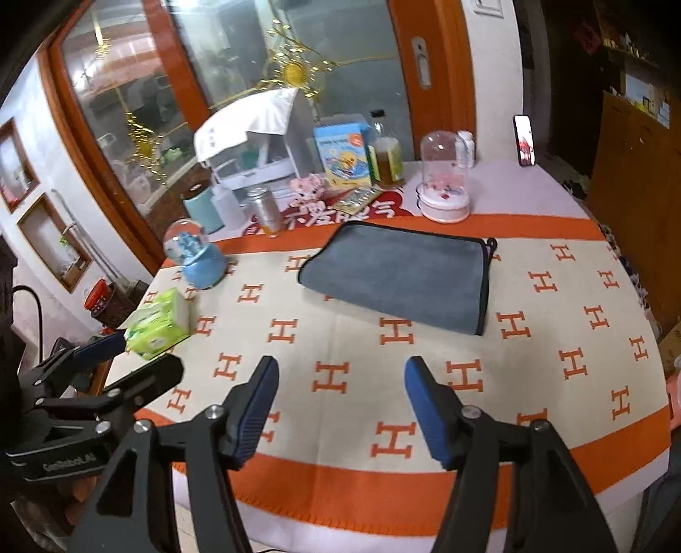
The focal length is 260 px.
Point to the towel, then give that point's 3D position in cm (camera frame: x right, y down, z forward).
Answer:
(396, 277), at (8.5, -2.4, 40.3)

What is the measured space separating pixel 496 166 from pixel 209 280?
809mm

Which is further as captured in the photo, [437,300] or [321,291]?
[321,291]

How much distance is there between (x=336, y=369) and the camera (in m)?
0.34

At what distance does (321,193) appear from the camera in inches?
23.08

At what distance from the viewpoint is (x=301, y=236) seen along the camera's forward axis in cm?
54.5

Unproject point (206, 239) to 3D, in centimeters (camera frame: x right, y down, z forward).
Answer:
(-27.6, -10.8, 47.5)

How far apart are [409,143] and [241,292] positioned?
0.64m

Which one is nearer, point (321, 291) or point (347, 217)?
point (321, 291)

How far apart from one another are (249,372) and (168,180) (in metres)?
1.01

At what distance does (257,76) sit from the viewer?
0.55m

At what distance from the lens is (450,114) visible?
56.6cm

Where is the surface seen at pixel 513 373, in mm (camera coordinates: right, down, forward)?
(222, 104, 271)

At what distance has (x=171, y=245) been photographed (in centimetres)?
44.2

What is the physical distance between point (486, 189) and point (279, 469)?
0.69 metres

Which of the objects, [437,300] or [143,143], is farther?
[143,143]

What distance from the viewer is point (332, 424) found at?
0.956ft

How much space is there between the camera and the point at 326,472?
0.829ft

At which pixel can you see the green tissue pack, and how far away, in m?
(158, 320), 0.398 m
